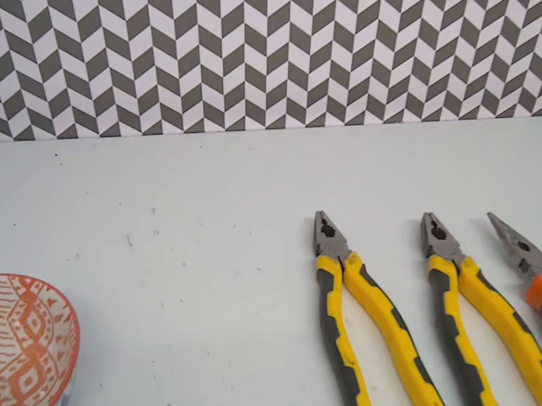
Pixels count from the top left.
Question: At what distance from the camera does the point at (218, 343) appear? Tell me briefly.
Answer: 29.4 cm or so.

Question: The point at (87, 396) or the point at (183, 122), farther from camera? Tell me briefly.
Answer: It's the point at (183, 122).

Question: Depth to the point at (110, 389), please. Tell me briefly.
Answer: Roughly 26.5 cm.

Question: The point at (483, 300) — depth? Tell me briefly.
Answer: The depth is 31.9 cm.

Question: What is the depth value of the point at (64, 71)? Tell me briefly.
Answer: About 49.6 cm.

